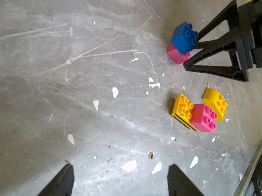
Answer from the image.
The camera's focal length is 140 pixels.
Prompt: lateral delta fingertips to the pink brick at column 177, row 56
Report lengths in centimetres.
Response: 9.9 to the right

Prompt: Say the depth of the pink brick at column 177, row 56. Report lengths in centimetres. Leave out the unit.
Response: 23.2

